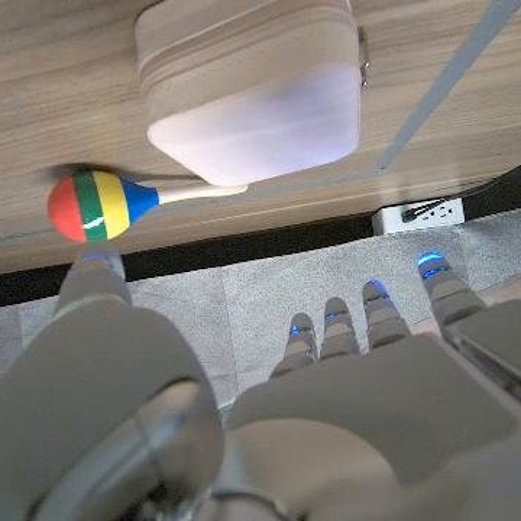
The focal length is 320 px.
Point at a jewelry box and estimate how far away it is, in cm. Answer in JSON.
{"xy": [253, 87], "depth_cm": 12.8}
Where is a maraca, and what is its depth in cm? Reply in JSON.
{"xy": [109, 206], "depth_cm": 26.9}
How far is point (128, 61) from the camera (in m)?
0.168
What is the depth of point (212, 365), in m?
0.618
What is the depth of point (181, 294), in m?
0.631
